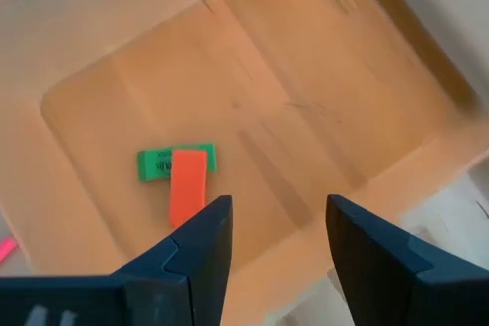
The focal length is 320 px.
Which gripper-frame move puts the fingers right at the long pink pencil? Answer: left 15.9 centimetres, down 6.5 centimetres, forward 6.5 centimetres
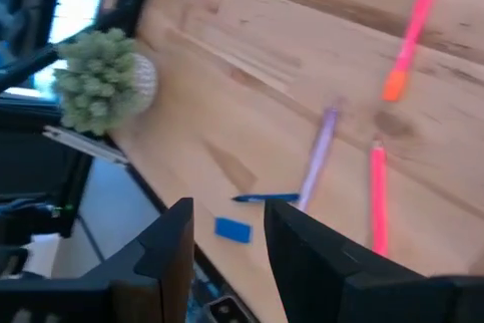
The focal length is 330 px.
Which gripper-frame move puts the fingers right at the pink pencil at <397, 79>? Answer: right 15.2 centimetres, up 2.0 centimetres, forward 17.9 centimetres
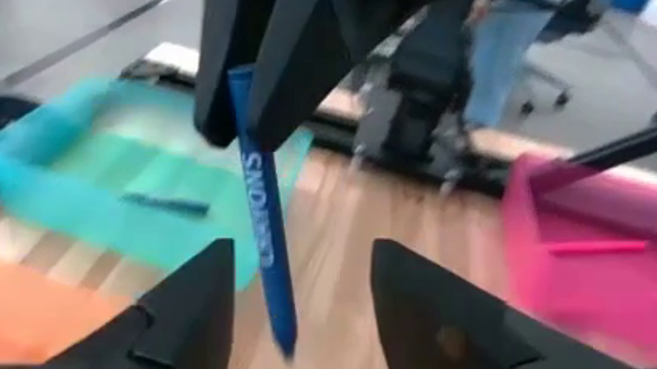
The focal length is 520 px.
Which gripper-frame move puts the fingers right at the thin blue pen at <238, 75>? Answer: left 1.7 centimetres, up 3.6 centimetres, forward 2.7 centimetres
